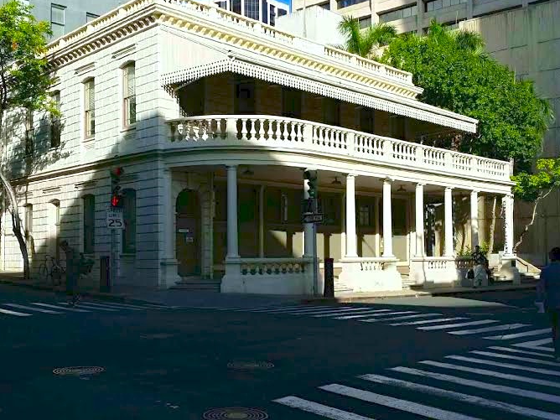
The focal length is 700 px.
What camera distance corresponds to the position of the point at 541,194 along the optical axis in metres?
44.6

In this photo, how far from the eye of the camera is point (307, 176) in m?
23.5

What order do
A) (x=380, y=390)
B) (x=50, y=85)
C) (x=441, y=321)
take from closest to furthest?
(x=380, y=390), (x=441, y=321), (x=50, y=85)

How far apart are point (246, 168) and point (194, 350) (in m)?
15.6

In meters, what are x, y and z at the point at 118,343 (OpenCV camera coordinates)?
(-2.71, 2.24, 11.75)

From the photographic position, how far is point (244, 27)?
92.3ft

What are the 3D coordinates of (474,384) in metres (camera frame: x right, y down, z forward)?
(2.37, 2.13, 8.57)

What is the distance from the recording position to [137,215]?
26.2 meters

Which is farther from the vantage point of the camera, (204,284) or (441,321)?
(204,284)

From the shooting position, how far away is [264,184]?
2955 cm

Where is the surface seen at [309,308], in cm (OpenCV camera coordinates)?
(84, 281, 1993)

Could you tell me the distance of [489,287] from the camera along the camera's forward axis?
31.1 meters

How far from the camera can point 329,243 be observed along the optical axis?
110 feet

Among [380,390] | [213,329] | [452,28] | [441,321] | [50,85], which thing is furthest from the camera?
[452,28]

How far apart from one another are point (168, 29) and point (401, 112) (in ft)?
33.9

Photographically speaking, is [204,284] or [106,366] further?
[204,284]

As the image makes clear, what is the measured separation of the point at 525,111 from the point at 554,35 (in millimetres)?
13880

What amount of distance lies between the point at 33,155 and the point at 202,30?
462 inches

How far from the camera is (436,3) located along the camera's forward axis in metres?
66.8

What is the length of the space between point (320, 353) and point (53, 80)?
24454 millimetres

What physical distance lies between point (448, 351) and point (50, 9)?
39.0 metres

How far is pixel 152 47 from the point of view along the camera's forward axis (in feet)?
84.3

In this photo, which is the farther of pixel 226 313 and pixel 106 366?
pixel 226 313
